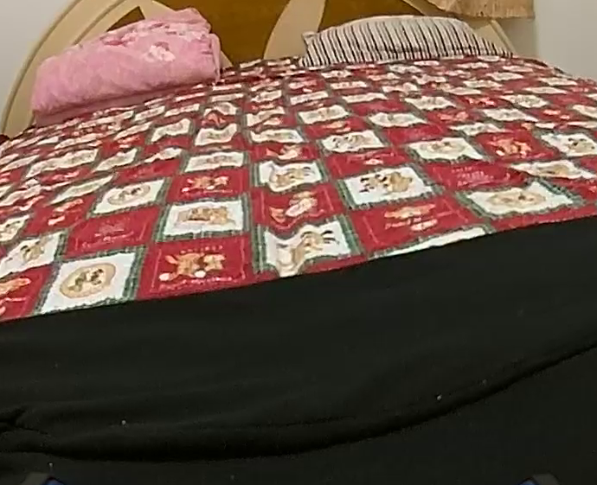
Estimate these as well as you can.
Q: Judging from the image, how far is the pink folded blanket at column 131, row 69 from point column 206, row 135?
A. 0.73 meters
B. 0.50 meters
A: A
Q: What's the camera's distance to the pink folded blanket at column 131, row 69?
A. 1.41 meters
B. 0.80 meters
A: A
Q: So how far away from us is the striped pillow at column 391, row 40 in this picture?
A. 1.51 meters
B. 3.09 meters
A: A
Q: what depth is point column 320, row 53 at
A. 0.67 meters
B. 1.53 meters
C. 1.01 meters
D. 2.31 meters
A: B
Q: Find the depth of point column 541, row 65.
A. 0.28 meters
B. 0.60 meters
C. 1.27 meters
A: C
